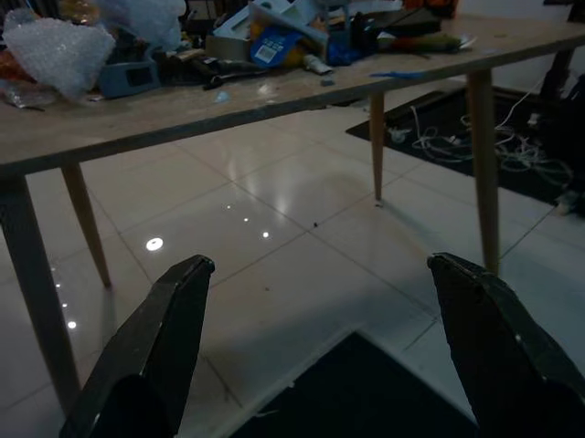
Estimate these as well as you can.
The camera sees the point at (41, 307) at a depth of 54.1 centimetres.
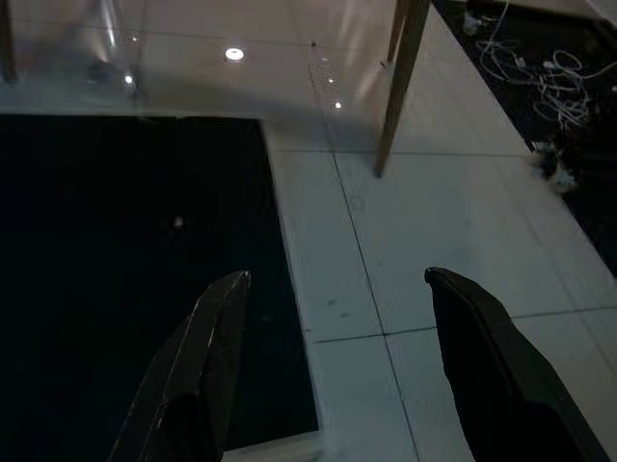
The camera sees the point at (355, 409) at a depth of 75.2 centimetres.
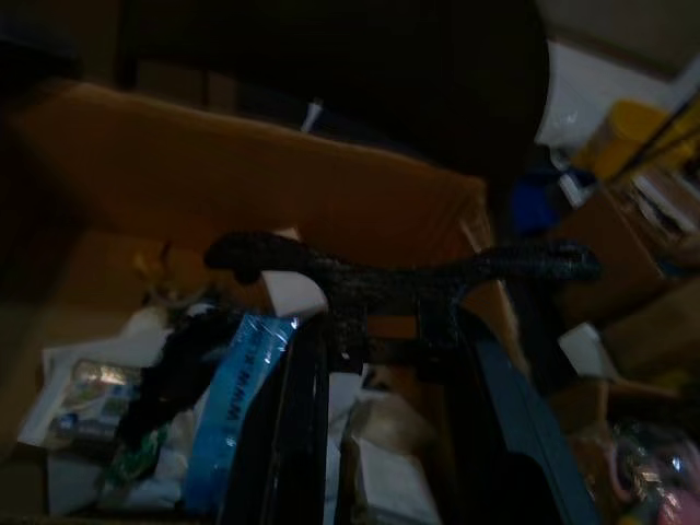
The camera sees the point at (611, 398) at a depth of 59.2 centimetres.
